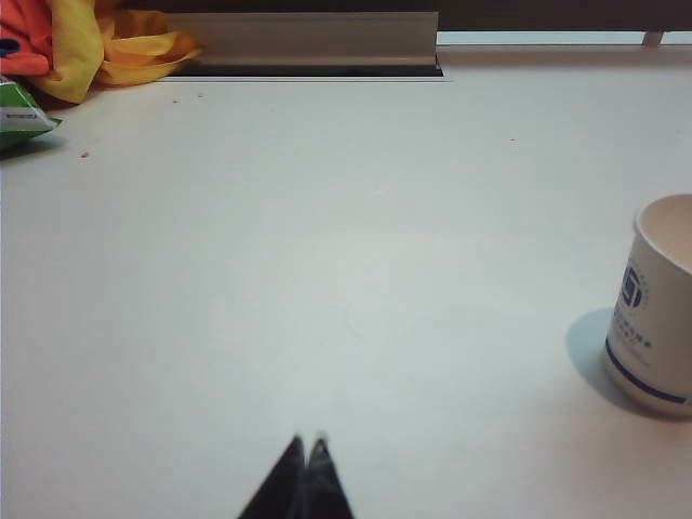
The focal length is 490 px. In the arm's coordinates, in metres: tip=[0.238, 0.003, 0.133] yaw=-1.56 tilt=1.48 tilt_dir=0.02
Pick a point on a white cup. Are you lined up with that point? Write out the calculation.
White cup: at (656, 308)
Spot straight below the gripper: below the image
Gap right in the image ≈ 0.131 m
Gap up in the image ≈ 0.104 m
Image right, in the arm's axes = (cos(yaw), sin(yaw)) = (cos(-1.56), sin(-1.56)) = (0.011, -1.000)
Image up, in the arm's axes = (-sin(yaw), cos(yaw)) = (1.000, 0.011)
Move = gap right · image right + gap up · image up = 0.131 · (0.011, -1.000) + 0.104 · (1.000, 0.011) = (0.105, -0.130) m
New position = tip + move = (0.238, 0.003) + (0.105, -0.130) = (0.343, -0.127) m
Length of the move = √(0.105² + (-0.130)²) = 0.167 m
Lined up (within 0.02 m)? 0.167 ≥ 0.02, so no
